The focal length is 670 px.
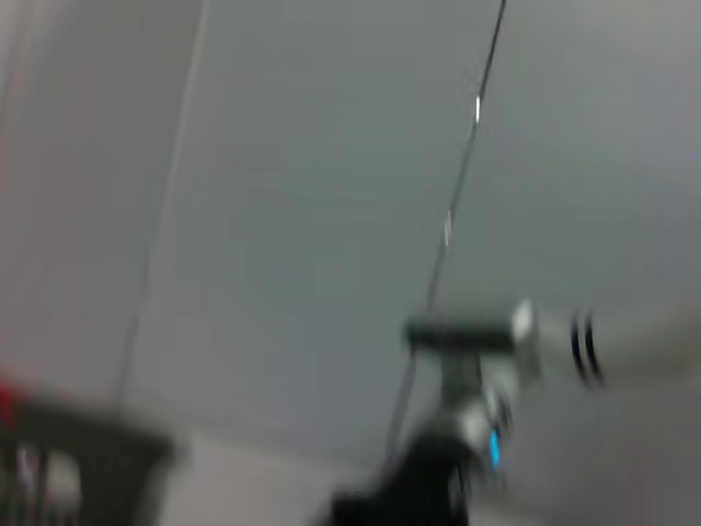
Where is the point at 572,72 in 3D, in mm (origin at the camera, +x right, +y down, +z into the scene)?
(288, -246, 849)

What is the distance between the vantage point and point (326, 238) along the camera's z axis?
91.2cm

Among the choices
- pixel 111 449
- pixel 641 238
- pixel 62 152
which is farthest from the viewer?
pixel 641 238

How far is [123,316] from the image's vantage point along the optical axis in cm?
87.0

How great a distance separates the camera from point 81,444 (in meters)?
0.379

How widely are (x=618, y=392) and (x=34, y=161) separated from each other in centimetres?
71.3

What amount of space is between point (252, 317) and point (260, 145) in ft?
0.782

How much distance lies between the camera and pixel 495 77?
0.868 m

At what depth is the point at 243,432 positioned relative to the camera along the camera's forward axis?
0.925 metres

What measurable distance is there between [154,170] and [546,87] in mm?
512

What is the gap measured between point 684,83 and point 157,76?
2.107 feet

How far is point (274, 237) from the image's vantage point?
36.27 inches

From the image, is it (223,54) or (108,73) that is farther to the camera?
(223,54)

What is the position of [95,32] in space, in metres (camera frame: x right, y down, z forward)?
(-0.242, -0.231, 0.660)

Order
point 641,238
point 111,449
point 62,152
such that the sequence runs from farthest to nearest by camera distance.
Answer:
point 641,238 → point 62,152 → point 111,449

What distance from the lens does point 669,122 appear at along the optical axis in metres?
0.829

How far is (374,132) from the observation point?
901 millimetres

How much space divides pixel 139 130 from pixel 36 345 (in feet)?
0.913

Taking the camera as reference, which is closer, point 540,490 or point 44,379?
point 44,379

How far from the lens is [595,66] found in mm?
843

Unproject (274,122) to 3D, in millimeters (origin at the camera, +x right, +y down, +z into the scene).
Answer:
(-95, -200, 918)

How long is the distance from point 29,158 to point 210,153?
1.147 feet
